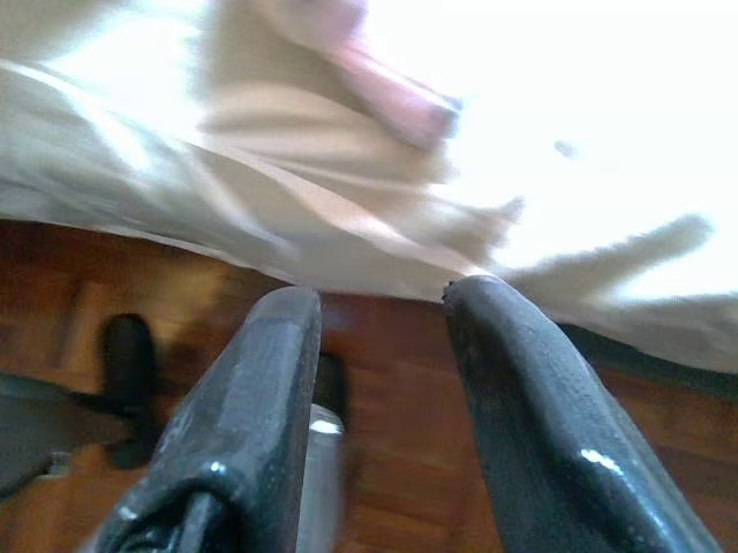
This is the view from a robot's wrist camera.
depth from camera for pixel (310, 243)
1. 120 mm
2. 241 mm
2
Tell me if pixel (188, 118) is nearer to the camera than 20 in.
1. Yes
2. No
1
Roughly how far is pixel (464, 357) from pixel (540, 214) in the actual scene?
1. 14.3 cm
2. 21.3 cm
1
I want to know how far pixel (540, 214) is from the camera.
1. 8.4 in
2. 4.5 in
1
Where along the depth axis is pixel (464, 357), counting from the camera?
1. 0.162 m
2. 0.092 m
2
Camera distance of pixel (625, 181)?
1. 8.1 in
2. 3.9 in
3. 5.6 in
1
